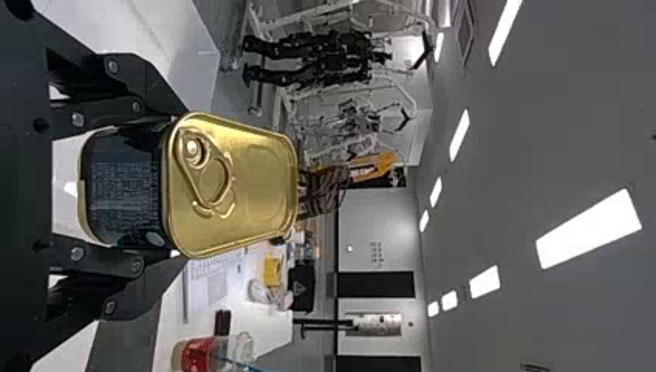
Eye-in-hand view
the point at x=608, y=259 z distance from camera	2.25 metres.
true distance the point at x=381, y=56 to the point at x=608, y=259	2.26 metres.
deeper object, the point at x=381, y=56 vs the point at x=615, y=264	The point at x=381, y=56.
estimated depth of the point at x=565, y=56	2.73 metres.
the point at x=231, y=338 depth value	0.74 metres.
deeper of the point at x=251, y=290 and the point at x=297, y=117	The point at x=297, y=117.
